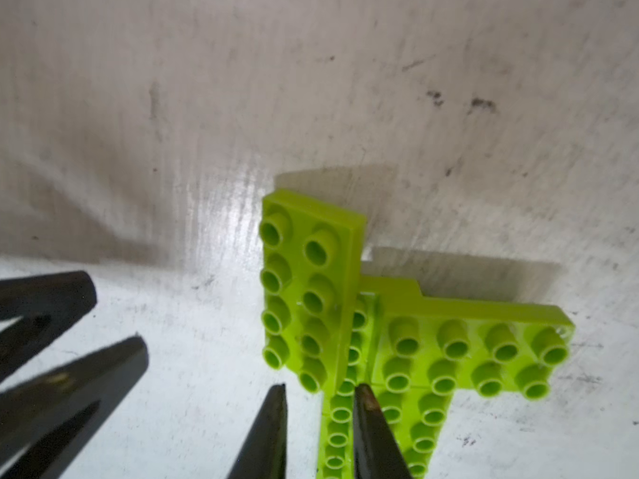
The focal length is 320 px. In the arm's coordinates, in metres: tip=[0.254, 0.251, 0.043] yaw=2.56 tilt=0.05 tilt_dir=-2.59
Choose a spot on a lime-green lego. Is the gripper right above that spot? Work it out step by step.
Lime-green lego: at (312, 236)
Going straight down, the gripper lands at: (320, 374)
Error right in the image ~ -0.003 m
Error up in the image ~ 0.046 m
Image right, in the arm's axes = (cos(yaw), sin(yaw)) = (cos(2.56), sin(2.56)) = (-0.836, 0.549)
Image up, in the arm's axes = (-sin(yaw), cos(yaw)) = (-0.549, -0.836)
Move = error right * image right + error up * image up = -0.003 * (-0.836, 0.549) + 0.046 * (-0.549, -0.836) = (-0.023, -0.040) m
Target = tip + move = (0.254, 0.251) + (-0.023, -0.040) = (0.231, 0.211) m
Length of the move = sqrt((-0.023)**2 + (-0.040)**2) = 0.046 m
Lined up (within 0.02 m)? 0.046 >= 0.02, so no
